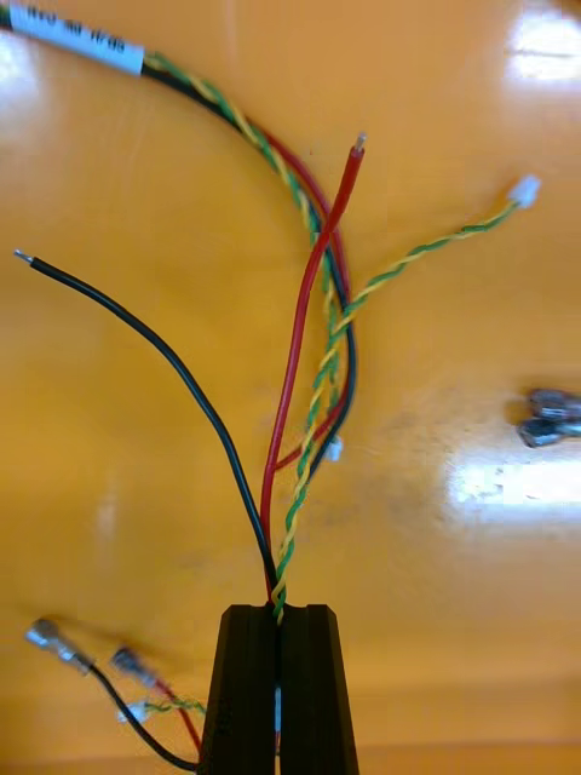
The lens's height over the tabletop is 109mm.
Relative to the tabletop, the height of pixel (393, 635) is 0mm.
